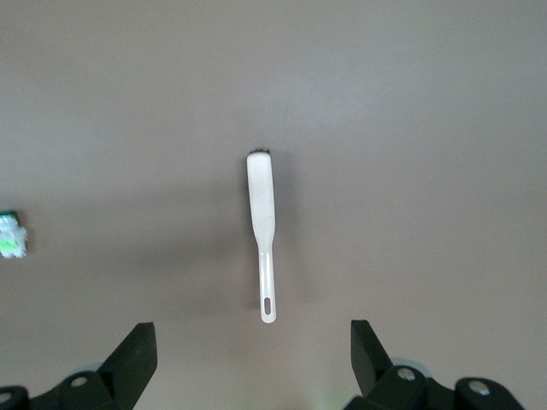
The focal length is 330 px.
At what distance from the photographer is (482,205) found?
57.1 cm

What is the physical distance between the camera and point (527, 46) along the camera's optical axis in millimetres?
514

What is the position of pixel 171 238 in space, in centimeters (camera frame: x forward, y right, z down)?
(59.0, -18.6, 5.8)

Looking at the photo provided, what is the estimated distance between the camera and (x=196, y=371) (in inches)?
25.57

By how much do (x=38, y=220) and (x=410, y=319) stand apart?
70.4 cm

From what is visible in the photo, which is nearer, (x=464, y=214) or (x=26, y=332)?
(x=464, y=214)

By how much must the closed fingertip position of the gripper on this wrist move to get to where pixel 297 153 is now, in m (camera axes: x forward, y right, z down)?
(0.391, 0.047, -0.149)

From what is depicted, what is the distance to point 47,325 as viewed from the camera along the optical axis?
629 millimetres

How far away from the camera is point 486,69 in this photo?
522 millimetres

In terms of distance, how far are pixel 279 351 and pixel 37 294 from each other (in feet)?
1.54

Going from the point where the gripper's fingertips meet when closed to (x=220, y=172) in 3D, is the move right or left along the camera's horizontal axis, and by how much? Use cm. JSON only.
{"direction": "left", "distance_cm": 8.2}

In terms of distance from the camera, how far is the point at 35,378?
65.3 cm

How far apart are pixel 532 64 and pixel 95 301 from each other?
0.85 meters

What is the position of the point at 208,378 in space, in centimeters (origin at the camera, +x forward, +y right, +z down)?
(65.3, -13.4, 34.3)

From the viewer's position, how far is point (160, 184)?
56.9 centimetres

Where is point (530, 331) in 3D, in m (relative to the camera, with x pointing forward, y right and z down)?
(0.623, 0.485, 0.239)

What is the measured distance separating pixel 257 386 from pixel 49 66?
68.4 centimetres

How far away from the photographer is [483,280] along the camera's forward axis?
23.68 inches

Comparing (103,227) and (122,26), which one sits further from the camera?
(103,227)

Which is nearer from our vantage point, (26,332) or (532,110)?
(532,110)

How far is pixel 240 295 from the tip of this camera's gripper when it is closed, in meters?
0.47

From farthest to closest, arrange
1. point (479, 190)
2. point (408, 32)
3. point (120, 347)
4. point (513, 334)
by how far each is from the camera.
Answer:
point (513, 334), point (479, 190), point (408, 32), point (120, 347)

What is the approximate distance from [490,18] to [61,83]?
26.99 inches

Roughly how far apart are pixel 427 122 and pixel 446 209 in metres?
0.15

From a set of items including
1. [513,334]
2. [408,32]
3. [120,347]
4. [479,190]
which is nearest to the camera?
[120,347]

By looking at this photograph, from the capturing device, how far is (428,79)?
0.53 meters

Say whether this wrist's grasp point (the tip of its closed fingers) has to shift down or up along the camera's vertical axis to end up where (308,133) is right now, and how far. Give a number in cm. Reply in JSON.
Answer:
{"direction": "up", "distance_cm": 18.0}
